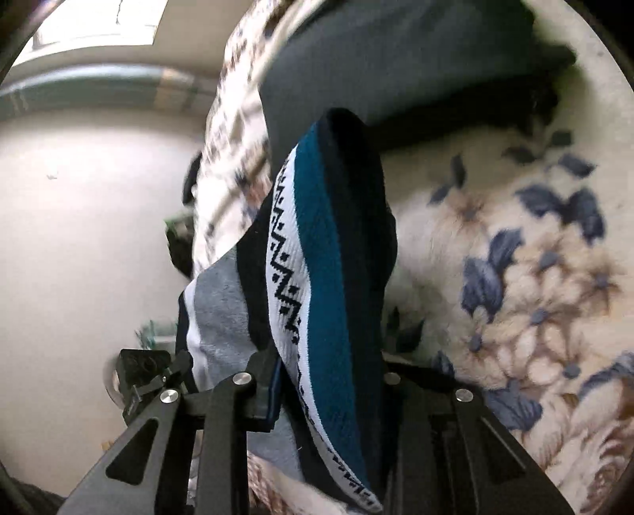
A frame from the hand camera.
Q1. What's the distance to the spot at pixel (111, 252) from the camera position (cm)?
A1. 130.5 centimetres.

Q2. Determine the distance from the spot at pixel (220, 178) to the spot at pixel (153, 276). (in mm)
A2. 1422 millimetres.

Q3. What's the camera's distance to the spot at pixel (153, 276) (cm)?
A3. 156.5 centimetres.

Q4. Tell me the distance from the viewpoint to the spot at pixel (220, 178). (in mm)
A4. 549 millimetres.

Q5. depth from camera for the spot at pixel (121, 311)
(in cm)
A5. 139.1 centimetres.

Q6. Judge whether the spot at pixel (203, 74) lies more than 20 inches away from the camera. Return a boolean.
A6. True

